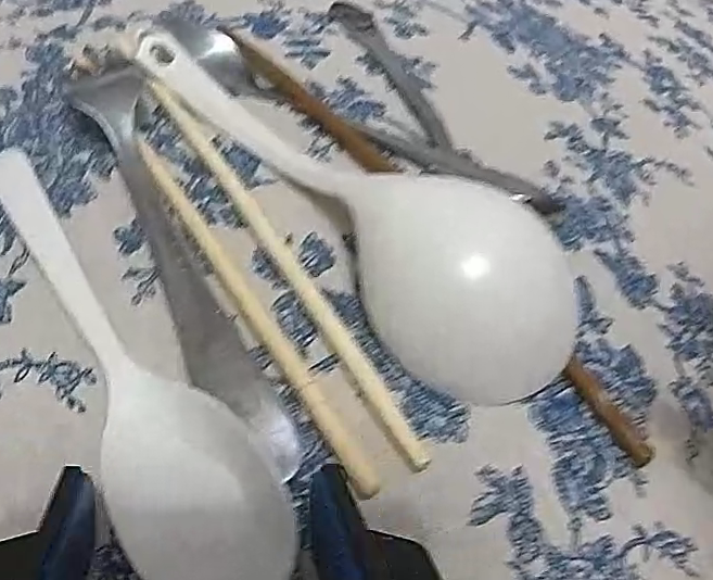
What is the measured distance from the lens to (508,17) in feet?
1.001

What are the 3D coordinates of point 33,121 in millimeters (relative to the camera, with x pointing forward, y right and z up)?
(203, -107, 59)

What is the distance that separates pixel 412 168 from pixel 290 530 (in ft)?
0.414

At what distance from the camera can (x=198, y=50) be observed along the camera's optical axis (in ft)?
0.754

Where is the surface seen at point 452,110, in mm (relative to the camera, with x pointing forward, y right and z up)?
(239, 37, 65)

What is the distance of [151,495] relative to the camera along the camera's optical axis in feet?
0.407

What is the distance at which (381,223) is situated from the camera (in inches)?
6.42

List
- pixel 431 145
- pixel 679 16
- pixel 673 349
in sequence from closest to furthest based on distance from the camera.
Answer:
pixel 673 349
pixel 431 145
pixel 679 16

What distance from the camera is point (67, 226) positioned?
0.173 m

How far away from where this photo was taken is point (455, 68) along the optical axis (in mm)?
261

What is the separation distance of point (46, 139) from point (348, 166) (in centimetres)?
9.9

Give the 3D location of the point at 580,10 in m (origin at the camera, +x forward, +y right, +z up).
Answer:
(0.331, 0.129, 0.150)

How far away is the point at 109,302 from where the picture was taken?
0.522ft

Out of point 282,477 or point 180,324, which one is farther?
point 180,324

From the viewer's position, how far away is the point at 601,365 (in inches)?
6.79

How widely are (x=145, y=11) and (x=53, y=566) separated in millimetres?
245

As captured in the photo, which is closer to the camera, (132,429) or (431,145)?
(132,429)

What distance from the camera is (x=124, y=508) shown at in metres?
0.122

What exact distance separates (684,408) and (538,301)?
57mm

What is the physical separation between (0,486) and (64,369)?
0.033 metres

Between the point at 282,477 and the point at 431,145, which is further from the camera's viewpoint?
the point at 431,145

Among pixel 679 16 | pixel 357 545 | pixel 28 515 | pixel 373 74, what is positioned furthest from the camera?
pixel 679 16
